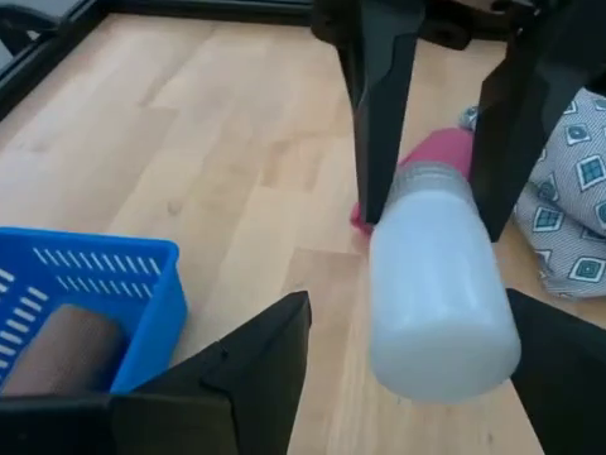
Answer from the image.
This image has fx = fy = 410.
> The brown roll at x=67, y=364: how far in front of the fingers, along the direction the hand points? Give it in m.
Roughly 0.068 m ahead of the tips.
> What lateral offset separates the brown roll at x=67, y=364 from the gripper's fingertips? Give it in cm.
Approximately 15.6 cm left.
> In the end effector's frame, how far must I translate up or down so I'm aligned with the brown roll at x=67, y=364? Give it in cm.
Move the gripper 7.4 cm down.
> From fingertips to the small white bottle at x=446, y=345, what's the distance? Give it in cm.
It's 2.9 cm.
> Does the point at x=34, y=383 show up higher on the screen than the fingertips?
No.
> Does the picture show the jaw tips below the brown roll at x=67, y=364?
No.
